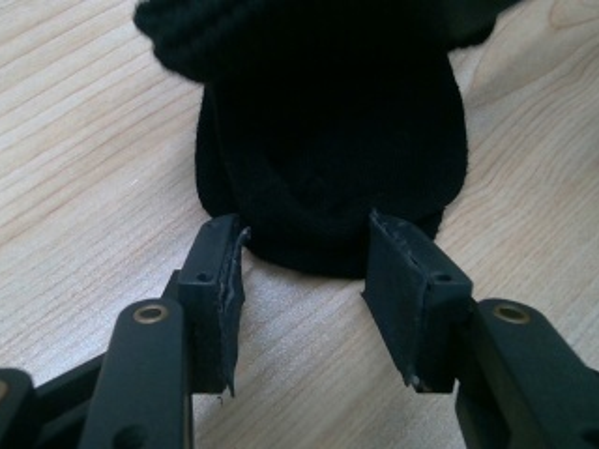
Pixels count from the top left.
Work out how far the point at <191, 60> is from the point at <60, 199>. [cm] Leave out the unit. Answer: 6.7
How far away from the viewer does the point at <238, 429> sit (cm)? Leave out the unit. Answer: 9.9
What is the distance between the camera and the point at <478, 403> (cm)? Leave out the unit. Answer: 6.9
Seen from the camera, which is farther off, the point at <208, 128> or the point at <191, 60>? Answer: point at <208, 128>
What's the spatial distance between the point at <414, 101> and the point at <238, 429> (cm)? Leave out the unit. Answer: 10.2
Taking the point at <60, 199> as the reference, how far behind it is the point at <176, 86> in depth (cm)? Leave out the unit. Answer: 2.1
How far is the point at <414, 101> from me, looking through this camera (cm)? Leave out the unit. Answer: 12.3
